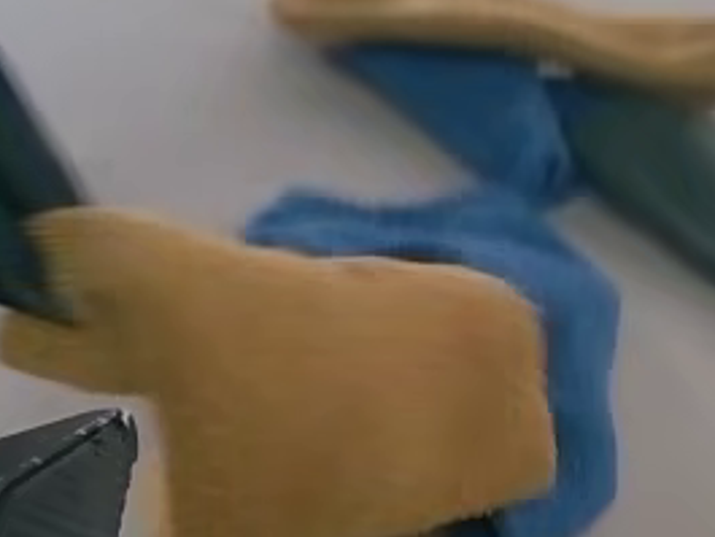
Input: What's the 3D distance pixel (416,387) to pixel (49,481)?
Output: About 12.7 cm.
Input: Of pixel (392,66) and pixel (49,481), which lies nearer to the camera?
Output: Pixel (49,481).
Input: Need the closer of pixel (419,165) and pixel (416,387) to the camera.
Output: Pixel (416,387).
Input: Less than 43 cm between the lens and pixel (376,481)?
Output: Yes.
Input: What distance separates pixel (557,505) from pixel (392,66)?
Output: About 20.1 cm.
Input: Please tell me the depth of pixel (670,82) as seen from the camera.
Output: About 34.7 cm.
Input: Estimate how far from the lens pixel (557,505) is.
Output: About 22.9 cm.
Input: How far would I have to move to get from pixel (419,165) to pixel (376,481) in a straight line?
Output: About 17.4 cm.
